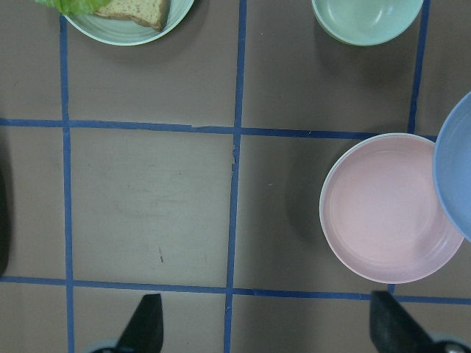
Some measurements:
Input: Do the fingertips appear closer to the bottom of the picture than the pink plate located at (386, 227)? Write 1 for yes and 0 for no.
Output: 1.
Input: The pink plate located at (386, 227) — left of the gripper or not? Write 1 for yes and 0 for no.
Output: 0
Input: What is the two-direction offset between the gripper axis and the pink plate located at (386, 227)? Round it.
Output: Right: 20 cm; down: 5 cm.
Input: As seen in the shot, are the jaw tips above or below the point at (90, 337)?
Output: Above.
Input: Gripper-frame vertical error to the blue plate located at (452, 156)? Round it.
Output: Up: 5 cm.
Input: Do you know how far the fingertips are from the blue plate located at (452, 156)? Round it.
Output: Approx. 36 cm.
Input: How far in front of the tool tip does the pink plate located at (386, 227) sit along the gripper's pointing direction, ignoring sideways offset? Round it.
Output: Approx. 33 cm.
